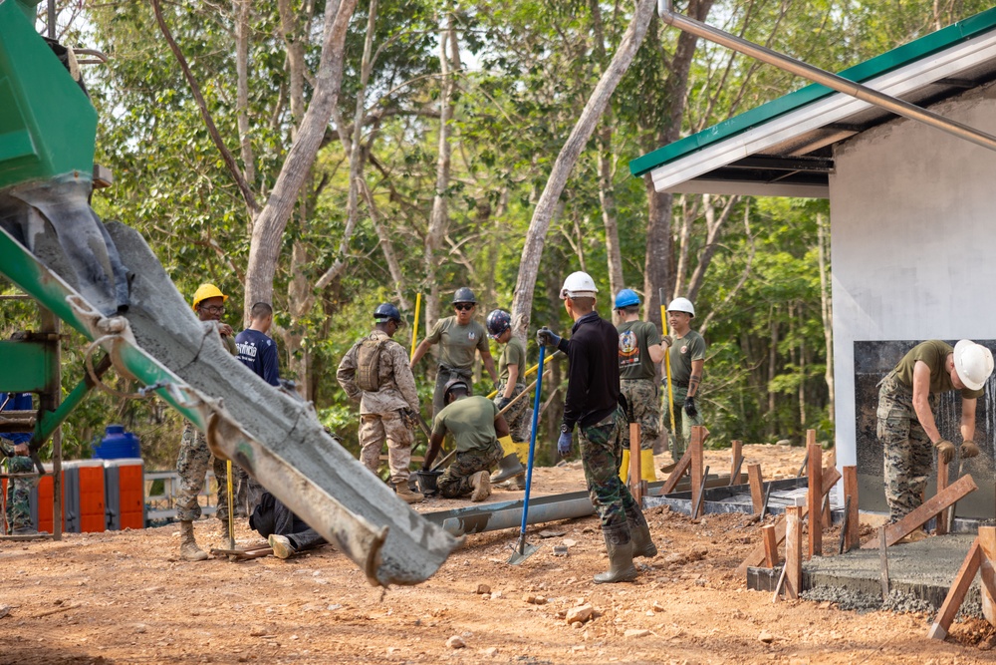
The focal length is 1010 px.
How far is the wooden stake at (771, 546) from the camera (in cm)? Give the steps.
Edge pixels: (768, 524), (772, 568)
True size ≈ 27.5 cm
Apparent size = √((772 − 768)² + (568 − 524)²) = 44 px
Depth = focal length × true size / apparent size = 1010 × 27.5 / 44 = 631.2 cm
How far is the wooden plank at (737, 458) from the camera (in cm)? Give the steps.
Edge pixels: (735, 439), (733, 482)
True size ≈ 40.9 cm
Apparent size = √((735 − 733)² + (482 − 439)²) = 43 px
Depth = focal length × true size / apparent size = 1010 × 40.9 / 43 = 960.7 cm
